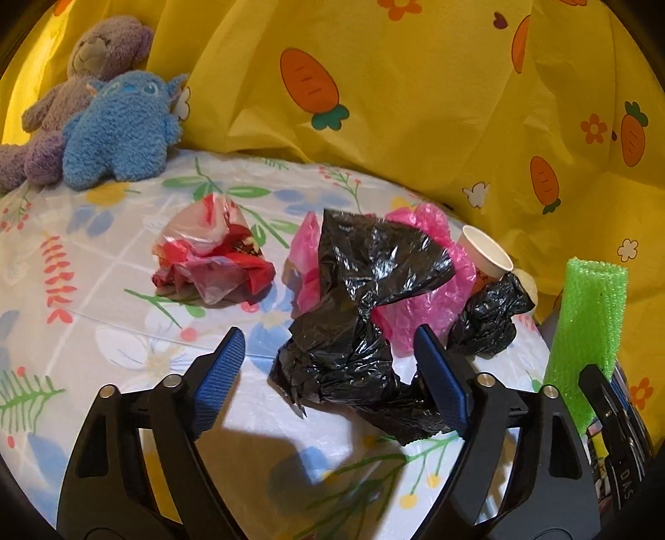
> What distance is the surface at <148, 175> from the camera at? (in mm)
250
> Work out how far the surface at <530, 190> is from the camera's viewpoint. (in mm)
434
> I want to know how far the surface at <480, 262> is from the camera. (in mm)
211
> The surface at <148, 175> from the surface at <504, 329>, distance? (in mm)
438
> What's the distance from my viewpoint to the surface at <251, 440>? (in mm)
111
